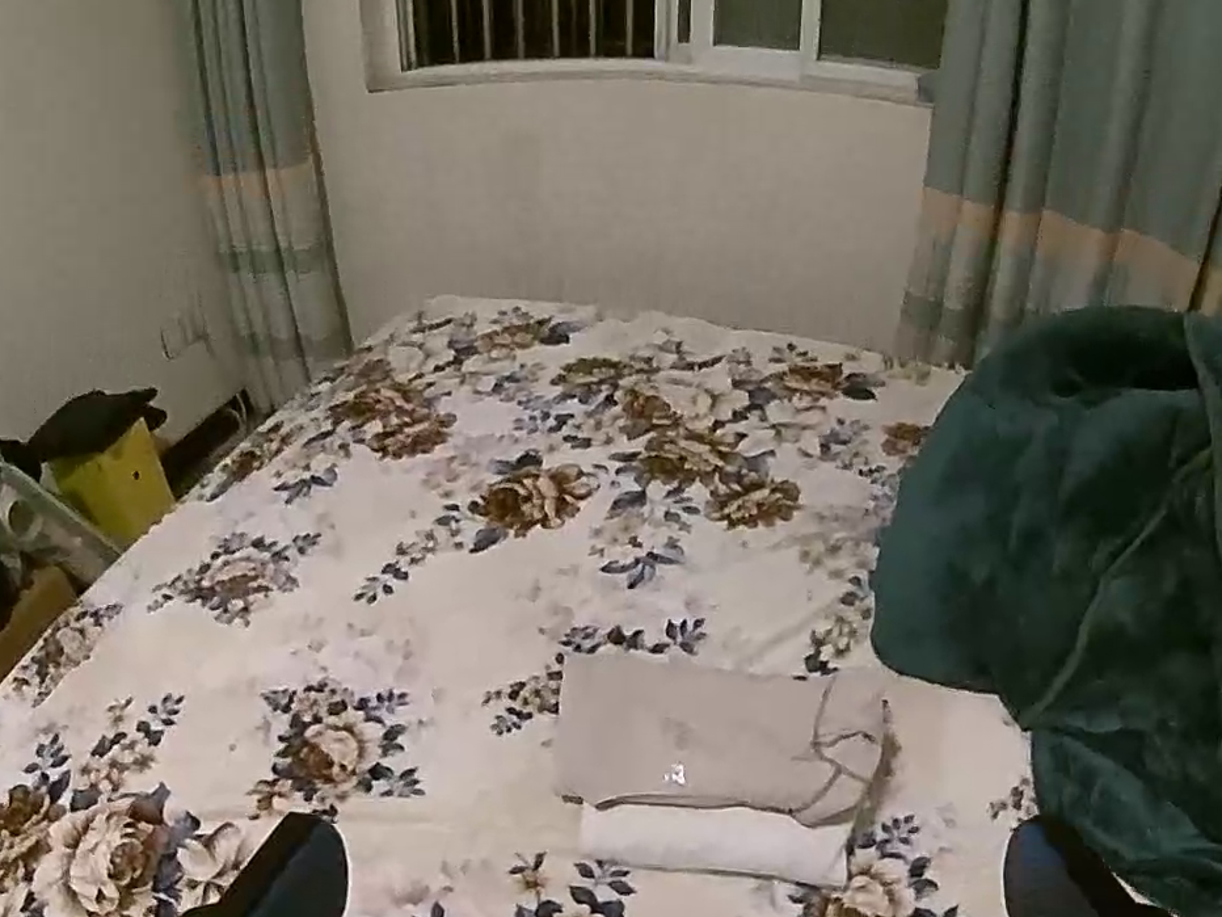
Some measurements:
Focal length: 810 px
Operator: Along whichever side is longest, how long is the folded grey garment at (717, 754)? Measure in cm. Answer in a sentence.
Robot: It measures roughly 28.8 centimetres.
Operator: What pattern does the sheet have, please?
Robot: Flowers and leaves
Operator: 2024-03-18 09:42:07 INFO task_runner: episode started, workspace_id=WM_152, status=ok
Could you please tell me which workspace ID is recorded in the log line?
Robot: The workspace ID in the log line is WM_152.
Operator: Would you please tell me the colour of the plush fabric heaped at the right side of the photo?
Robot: The plush fabric is dark green.
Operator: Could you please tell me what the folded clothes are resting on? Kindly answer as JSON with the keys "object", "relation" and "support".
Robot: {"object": "folded clothes", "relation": "on", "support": "bed"}
